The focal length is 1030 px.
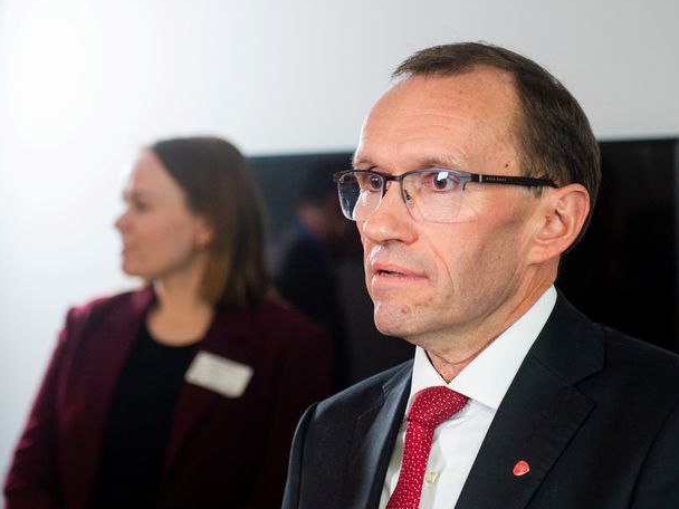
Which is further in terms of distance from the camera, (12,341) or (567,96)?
(12,341)

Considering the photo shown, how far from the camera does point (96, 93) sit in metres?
4.47

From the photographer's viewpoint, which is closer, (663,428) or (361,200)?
(663,428)

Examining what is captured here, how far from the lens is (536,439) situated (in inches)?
52.0

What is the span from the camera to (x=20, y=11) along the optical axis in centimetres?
494

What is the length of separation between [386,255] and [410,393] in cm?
25

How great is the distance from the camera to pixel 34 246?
4734 millimetres

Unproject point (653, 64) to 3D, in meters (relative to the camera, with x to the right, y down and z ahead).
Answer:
(0.77, -0.47, 2.52)

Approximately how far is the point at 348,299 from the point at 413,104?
163cm

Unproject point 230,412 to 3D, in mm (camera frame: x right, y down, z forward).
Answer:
(-297, 431, 2804)

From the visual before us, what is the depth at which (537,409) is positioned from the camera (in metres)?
1.35

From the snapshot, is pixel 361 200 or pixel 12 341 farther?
pixel 12 341

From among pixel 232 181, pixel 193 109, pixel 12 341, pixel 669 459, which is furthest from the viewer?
pixel 12 341

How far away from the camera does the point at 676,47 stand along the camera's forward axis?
248 centimetres

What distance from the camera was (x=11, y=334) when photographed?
4826mm

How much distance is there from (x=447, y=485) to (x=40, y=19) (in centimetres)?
398

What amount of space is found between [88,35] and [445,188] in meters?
3.47

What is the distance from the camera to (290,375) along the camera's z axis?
9.43 ft

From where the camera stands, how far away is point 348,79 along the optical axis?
337 cm

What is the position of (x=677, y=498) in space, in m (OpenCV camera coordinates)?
(0.39, 0.28, 1.17)

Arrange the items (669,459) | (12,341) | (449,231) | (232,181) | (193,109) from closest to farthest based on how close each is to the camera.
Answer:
(669,459)
(449,231)
(232,181)
(193,109)
(12,341)

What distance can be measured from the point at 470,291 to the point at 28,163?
379cm

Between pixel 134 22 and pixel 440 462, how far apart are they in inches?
129
